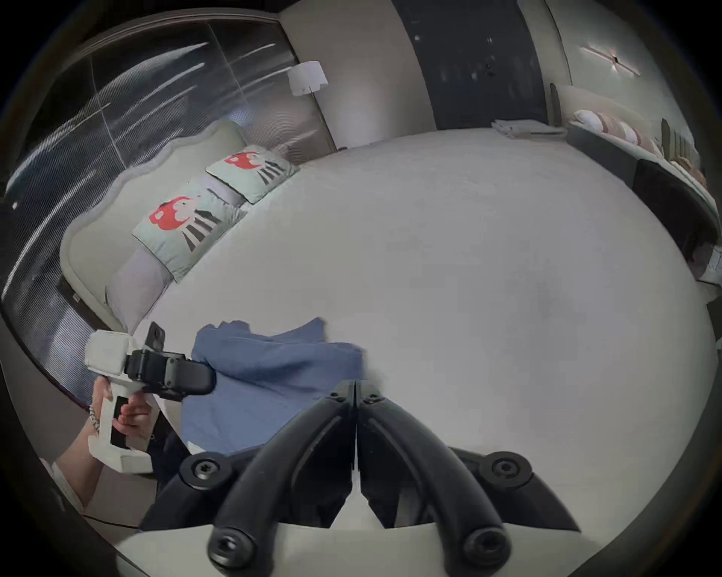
Input: Need to know the nearer one: pixel (357, 107) or pixel (539, 244).
Output: Should be pixel (539, 244).
Input: If you measured straight from pixel (357, 107) to pixel (539, 244) with a ruler, what would you get (millimeters)? No need to be exact.
Output: It comes to 2809 mm.
Input: Is pixel (360, 137) nearer than 1600 mm to the camera or not?
Output: No.
Input: What's the range from the camera to pixel (501, 336) (millimeters)? No need to be exact.
Output: Pixel (501, 336) sits about 172 mm away.
